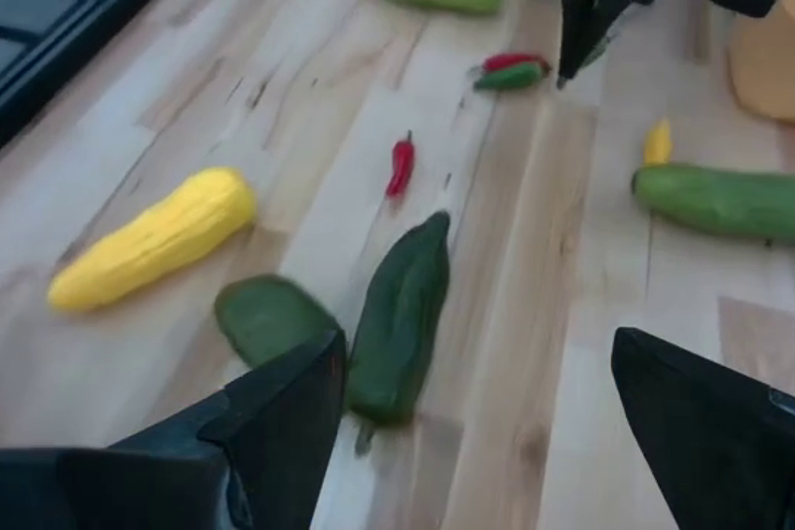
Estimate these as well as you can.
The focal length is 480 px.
Suppose the dark green vegetable at x=404, y=315 was accidentally set down in the yellow squash at x=153, y=237's spot. To return it, should it go left or right in this view? Answer: Right
Which way, left or right in the camera's view, would the dark green vegetable at x=404, y=315 move if kicked on the side turned toward the yellow squash at x=153, y=237? Answer: Right
